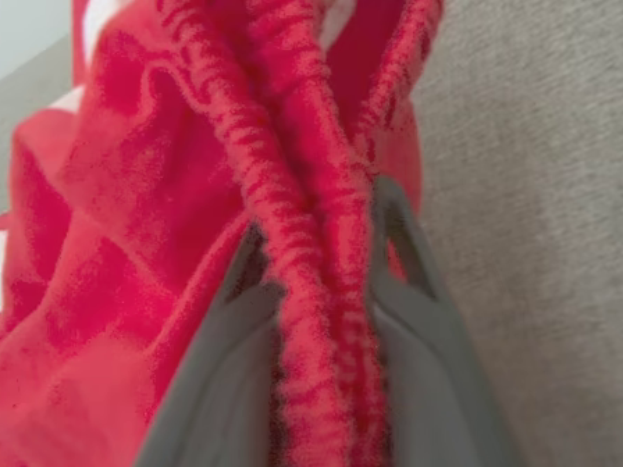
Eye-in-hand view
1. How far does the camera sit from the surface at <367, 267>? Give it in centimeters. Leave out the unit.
8.7
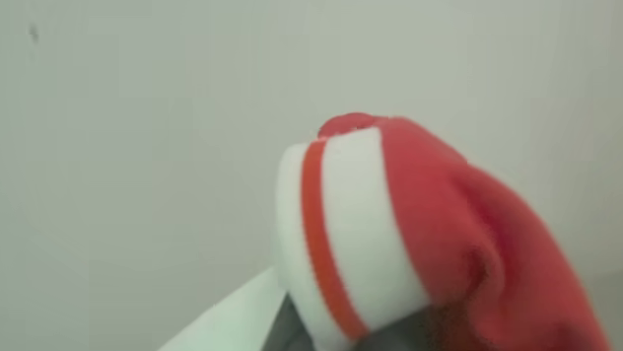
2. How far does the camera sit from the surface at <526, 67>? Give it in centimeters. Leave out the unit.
56.1
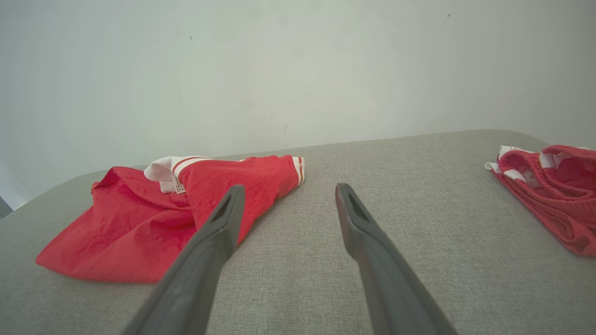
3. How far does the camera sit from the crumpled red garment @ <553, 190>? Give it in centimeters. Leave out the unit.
21.3
